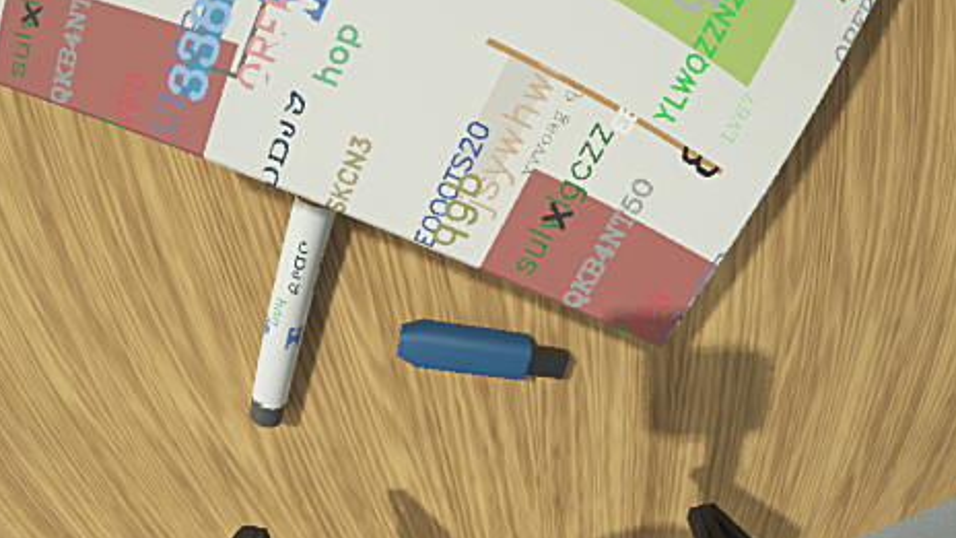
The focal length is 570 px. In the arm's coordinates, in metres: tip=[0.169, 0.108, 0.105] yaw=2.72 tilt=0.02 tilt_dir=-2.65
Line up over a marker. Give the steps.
Marker: pixel (289, 308)
Going straight down, the gripper lands at: (469, 388)
Offset right in the image ≈ -0.048 m
Offset up in the image ≈ 0.040 m
Image right, in the arm's axes = (cos(yaw), sin(yaw)) = (cos(2.72), sin(2.72)) = (-0.912, 0.409)
Image up, in the arm's axes = (-sin(yaw), cos(yaw)) = (-0.409, -0.912)
Move = offset right × image right + offset up × image up = -0.048 × (-0.912, 0.409) + 0.040 × (-0.409, -0.912) = (0.027, -0.056) m
New position = tip + move = (0.169, 0.108) + (0.027, -0.056) = (0.196, 0.052) m
Distance to move = √(0.027² + (-0.056)²) = 0.062 m
Lined up before the move (within 0.02 m)? 0.062 ≥ 0.02, so no
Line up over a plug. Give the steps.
Plug: pixel (479, 351)
Going straight down, the gripper lands at: (469, 388)
Offset right in the image ≈ 0.004 m
Offset up in the image ≈ 0.021 m
Image right, in the arm's axes = (cos(yaw), sin(yaw)) = (cos(2.72), sin(2.72)) = (-0.912, 0.409)
Image up, in the arm's axes = (-sin(yaw), cos(yaw)) = (-0.409, -0.912)
Move = offset right × image right + offset up × image up = 0.004 × (-0.912, 0.409) + 0.021 × (-0.409, -0.912) = (-0.012, -0.018) m
New position = tip + move = (0.169, 0.108) + (-0.012, -0.018) = (0.157, 0.090) m
Distance to move = √((-0.012)² + (-0.018)²) = 0.022 m
Lined up before the move (within 0.02 m)? 0.022 ≥ 0.02, so no
